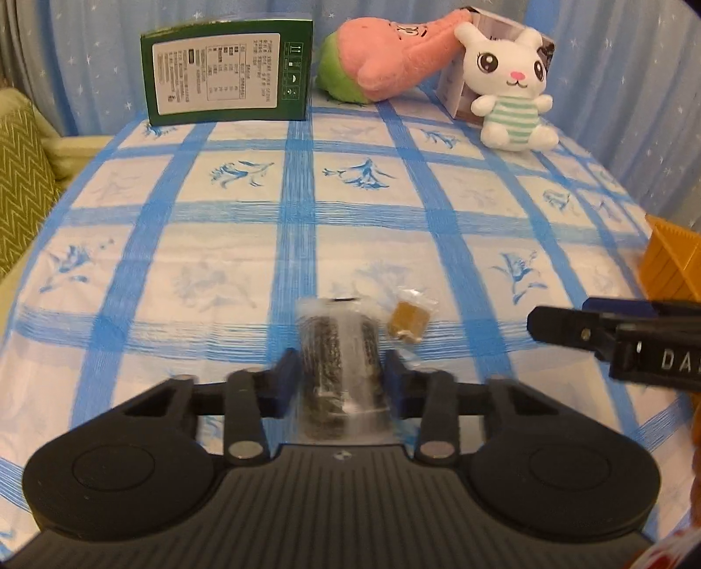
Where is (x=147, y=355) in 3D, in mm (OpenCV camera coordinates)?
(-111, 45, 161)

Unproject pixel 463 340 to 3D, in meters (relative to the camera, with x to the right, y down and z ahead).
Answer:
(0.077, 0.040, 0.194)

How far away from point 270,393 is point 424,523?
0.063 meters

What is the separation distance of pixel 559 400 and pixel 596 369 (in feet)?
0.175

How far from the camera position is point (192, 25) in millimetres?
255

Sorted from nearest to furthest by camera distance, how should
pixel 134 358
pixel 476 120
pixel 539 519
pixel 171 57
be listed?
pixel 539 519, pixel 134 358, pixel 171 57, pixel 476 120

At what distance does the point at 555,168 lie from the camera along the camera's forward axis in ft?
1.286

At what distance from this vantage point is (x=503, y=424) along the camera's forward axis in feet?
0.213

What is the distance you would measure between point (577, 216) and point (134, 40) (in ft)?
3.450

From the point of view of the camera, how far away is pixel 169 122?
0.334 meters

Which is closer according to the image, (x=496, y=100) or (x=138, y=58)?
(x=496, y=100)

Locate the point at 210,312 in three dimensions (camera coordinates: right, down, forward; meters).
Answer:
(-0.079, 0.022, 0.185)

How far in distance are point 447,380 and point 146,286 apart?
0.190 meters

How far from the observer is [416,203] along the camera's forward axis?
0.910ft

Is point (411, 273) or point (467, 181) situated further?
point (467, 181)

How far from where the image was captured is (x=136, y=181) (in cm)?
25.9

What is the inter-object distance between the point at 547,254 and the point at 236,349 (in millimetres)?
271

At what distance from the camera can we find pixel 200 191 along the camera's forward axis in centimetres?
25.5

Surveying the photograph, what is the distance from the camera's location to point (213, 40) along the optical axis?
272 millimetres

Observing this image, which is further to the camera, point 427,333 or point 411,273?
point 411,273

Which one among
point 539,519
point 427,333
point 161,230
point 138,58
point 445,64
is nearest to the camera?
point 539,519

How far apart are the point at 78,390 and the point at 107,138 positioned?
34.67 inches

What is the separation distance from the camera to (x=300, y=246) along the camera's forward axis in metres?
0.228
